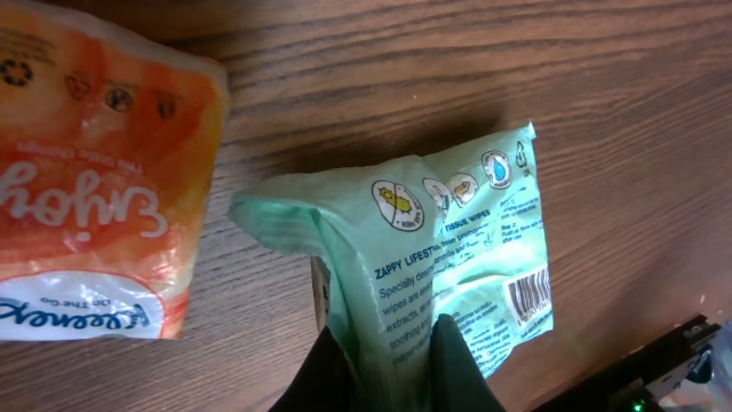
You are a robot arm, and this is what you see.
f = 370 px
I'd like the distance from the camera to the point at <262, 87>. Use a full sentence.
Relative to the camera, the point at <262, 87> sits at a depth of 108 mm.
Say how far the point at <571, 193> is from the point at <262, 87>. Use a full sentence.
The estimated distance from the point at <262, 87> to the point at <571, 193> is 167 mm.
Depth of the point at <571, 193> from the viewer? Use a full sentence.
The distance between the camera and the point at <571, 193> comes out to 197 mm.
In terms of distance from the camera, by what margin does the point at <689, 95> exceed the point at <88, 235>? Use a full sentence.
From the viewpoint, the point at <689, 95> is farther than the point at <88, 235> by approximately 116 mm.
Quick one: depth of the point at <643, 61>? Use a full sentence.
The camera is separated from the point at <643, 61> by 168 mm.
